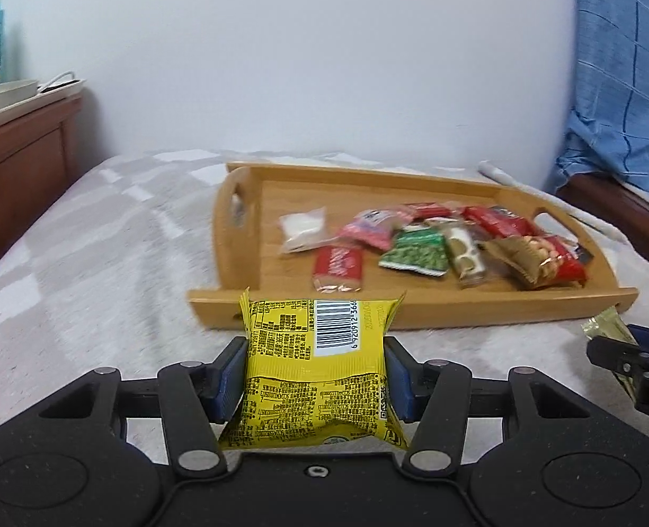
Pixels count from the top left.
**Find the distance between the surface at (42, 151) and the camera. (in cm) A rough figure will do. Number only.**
43

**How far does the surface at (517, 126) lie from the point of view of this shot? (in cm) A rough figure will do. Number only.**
72

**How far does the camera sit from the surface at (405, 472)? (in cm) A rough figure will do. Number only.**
6

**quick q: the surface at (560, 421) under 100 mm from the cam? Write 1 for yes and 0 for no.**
1

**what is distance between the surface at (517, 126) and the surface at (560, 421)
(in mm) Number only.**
805

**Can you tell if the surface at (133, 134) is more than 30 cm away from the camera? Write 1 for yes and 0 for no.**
1

